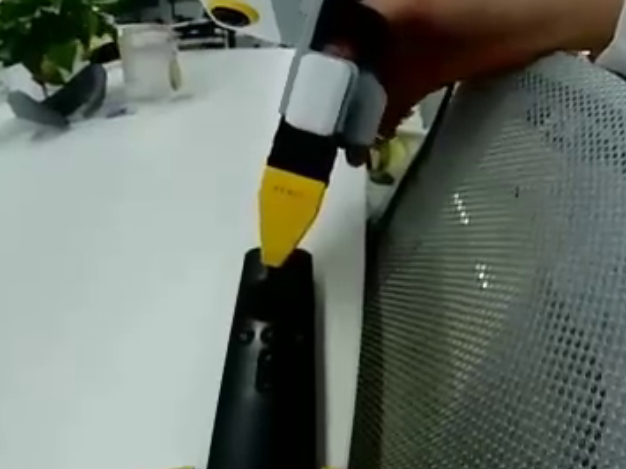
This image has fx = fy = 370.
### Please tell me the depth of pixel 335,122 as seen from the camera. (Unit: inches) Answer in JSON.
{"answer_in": 5.6}

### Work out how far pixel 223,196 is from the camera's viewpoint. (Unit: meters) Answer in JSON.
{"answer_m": 0.288}

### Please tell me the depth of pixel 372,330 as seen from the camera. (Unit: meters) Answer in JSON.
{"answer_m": 0.204}

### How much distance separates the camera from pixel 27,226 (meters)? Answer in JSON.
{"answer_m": 0.243}

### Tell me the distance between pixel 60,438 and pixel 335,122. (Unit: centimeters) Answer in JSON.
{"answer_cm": 17.3}

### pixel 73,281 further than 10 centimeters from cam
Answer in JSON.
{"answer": true}

